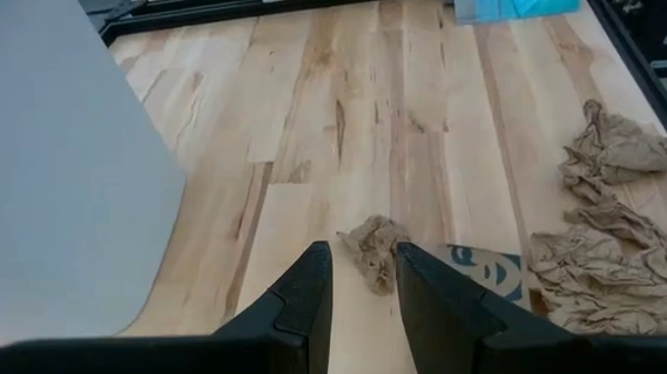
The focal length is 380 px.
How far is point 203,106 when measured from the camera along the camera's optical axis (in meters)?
0.49

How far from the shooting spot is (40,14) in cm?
22.8

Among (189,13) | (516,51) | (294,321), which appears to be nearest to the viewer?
(294,321)

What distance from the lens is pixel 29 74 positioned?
0.22m

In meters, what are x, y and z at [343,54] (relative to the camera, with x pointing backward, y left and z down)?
(-0.503, -0.013, -0.174)

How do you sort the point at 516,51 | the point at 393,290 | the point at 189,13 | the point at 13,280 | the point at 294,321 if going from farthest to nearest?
the point at 189,13 > the point at 516,51 > the point at 393,290 > the point at 13,280 > the point at 294,321

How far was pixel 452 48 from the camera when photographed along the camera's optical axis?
1.542 ft

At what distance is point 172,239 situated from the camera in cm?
35.9

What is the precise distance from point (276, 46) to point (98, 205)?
359 mm

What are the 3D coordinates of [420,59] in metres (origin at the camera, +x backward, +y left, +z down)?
(-0.467, -0.107, -0.156)

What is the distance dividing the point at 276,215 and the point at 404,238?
120 millimetres

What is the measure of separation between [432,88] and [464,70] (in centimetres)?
4.6

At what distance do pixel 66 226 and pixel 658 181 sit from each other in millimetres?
444

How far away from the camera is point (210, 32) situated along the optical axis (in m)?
0.61

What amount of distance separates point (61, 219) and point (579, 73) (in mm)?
486

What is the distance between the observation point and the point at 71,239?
9.89 inches

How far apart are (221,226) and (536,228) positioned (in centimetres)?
27.2

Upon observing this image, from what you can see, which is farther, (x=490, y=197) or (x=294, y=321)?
(x=490, y=197)

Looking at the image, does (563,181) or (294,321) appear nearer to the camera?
(294,321)

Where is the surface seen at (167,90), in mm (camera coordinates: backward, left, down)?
(-526, 230, -133)

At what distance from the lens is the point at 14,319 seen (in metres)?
0.24

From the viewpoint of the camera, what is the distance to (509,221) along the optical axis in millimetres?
309

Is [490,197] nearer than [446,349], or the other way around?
[446,349]
